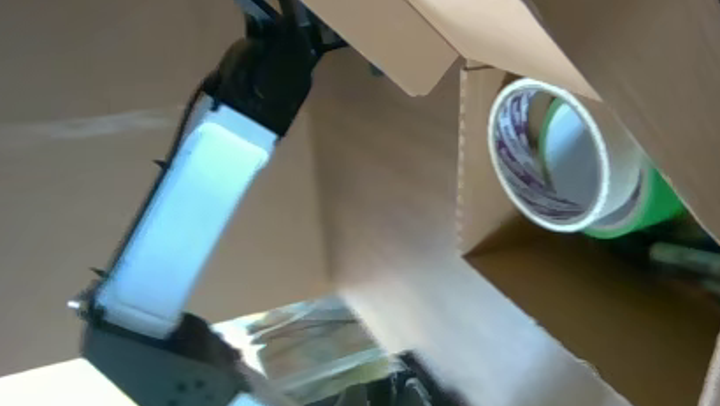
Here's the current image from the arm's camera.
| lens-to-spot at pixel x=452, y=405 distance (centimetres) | 70.1 |
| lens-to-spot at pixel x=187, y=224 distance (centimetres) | 42.0 |
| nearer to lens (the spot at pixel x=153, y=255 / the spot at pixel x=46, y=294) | spot at pixel x=153, y=255 |
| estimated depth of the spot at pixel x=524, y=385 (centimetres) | 53.5 |
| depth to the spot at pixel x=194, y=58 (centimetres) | 91.3 |
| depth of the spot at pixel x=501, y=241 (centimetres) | 37.5 |
